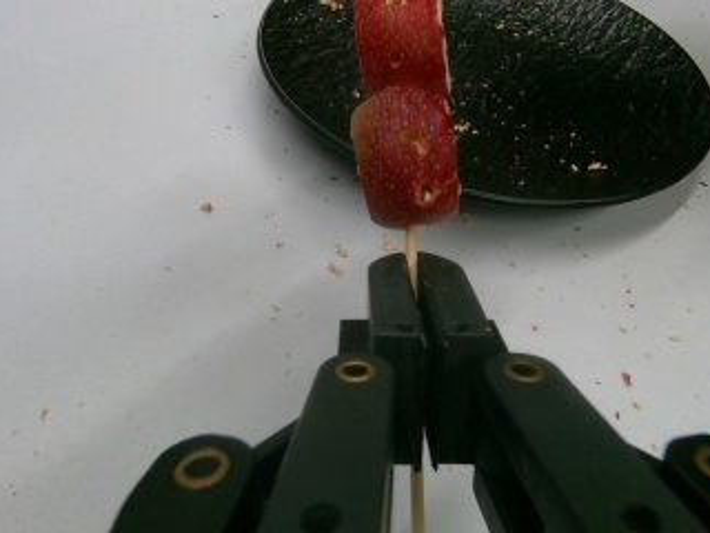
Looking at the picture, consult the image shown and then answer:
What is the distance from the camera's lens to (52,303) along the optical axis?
0.151 meters

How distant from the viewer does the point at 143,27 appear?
0.251 m

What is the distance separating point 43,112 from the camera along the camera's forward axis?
205mm

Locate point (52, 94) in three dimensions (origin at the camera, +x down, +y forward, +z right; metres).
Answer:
(-0.076, 0.213, -0.133)

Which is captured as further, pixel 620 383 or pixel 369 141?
pixel 620 383

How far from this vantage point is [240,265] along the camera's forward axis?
0.165m

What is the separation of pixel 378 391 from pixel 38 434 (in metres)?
0.109

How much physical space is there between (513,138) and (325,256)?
3.88 inches

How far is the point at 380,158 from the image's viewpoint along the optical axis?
0.283 feet

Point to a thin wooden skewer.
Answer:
[413,243]

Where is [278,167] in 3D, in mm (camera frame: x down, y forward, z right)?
(-40, 195, -31)

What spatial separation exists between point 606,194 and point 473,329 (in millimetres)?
121

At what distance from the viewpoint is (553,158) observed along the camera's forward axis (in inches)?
7.57

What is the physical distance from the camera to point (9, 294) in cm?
15.2

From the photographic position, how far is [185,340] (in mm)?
147

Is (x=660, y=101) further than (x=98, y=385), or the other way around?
(x=660, y=101)

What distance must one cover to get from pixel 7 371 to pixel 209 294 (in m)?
0.059

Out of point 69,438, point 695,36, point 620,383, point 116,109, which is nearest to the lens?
point 69,438
